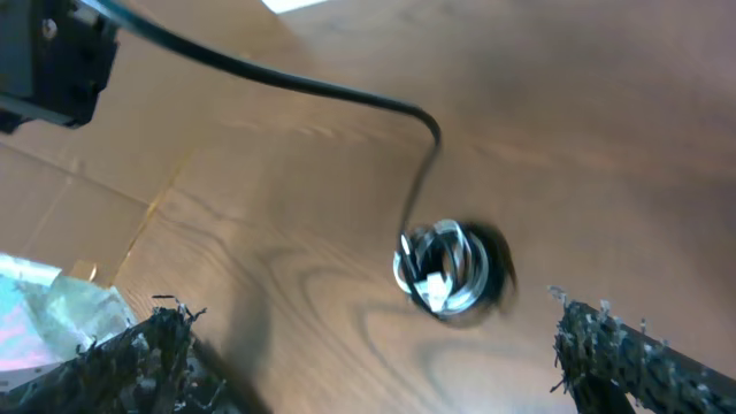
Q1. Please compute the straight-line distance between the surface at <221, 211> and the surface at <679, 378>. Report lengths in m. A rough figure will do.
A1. 0.73 metres

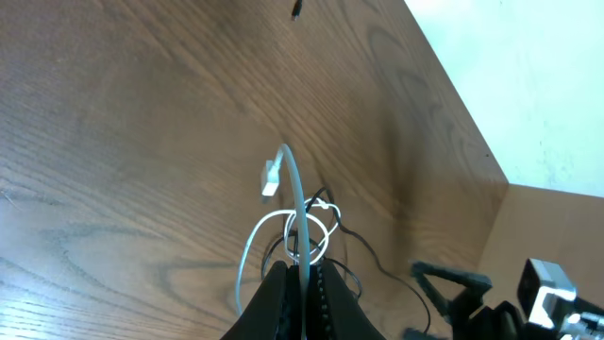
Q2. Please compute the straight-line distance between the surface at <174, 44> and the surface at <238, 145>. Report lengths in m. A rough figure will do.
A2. 0.14 metres

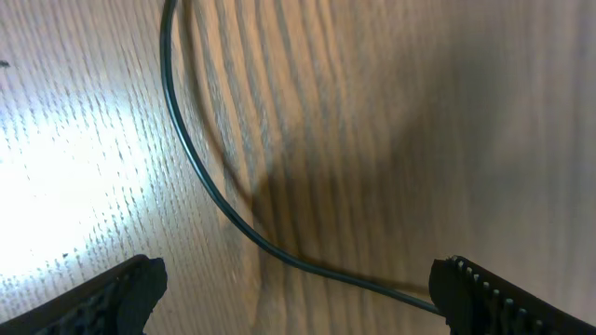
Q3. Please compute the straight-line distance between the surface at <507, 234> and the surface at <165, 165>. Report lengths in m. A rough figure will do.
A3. 0.21 metres

